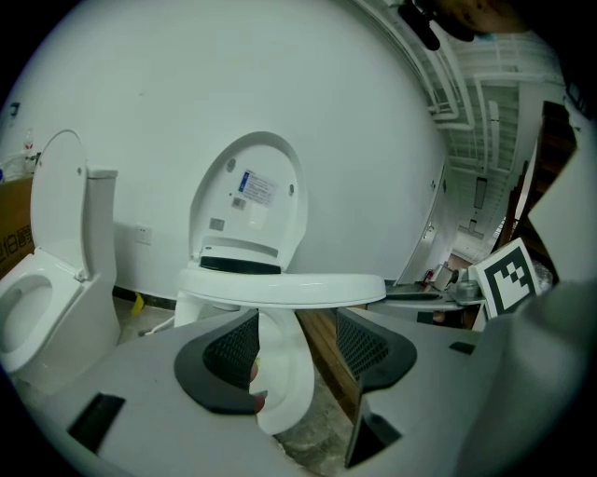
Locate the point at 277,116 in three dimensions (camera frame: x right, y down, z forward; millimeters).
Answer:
(-88, -558, 515)

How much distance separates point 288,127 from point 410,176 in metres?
1.25

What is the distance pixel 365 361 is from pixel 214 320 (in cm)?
10.4

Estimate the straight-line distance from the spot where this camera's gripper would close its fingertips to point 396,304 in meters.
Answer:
0.10

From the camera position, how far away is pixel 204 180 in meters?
0.37

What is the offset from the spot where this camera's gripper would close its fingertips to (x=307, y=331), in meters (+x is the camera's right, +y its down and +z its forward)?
(0.058, 0.526, 0.680)

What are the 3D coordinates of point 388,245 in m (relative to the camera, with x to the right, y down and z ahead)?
(0.910, 0.061, 1.251)

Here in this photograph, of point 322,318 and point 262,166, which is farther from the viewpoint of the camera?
point 322,318

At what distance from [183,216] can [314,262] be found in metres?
0.77

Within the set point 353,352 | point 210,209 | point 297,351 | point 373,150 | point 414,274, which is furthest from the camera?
point 414,274

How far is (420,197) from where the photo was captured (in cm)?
127.5

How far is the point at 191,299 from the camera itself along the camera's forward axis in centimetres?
31.2

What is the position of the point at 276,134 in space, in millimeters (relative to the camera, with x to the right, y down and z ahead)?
(-81, -417, 478)

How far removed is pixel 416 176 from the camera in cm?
111.5

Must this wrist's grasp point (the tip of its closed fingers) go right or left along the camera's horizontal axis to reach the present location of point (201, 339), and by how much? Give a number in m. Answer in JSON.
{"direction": "left", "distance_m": 0.058}

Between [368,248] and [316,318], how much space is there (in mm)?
705

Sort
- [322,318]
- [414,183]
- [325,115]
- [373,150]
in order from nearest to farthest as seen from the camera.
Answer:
[325,115]
[373,150]
[322,318]
[414,183]

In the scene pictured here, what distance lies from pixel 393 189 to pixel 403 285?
5.832 ft

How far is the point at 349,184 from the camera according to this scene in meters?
0.81

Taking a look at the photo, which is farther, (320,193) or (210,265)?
(320,193)

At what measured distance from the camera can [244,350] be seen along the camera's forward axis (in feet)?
0.28

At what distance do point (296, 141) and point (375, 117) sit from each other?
66.2 cm

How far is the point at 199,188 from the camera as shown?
355 mm

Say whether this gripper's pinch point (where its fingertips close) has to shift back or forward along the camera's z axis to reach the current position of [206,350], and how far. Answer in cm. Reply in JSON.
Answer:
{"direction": "back", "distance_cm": 6.0}

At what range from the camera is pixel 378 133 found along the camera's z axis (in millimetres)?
760

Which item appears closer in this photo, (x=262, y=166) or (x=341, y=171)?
(x=262, y=166)

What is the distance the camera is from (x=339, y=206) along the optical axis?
83.2cm
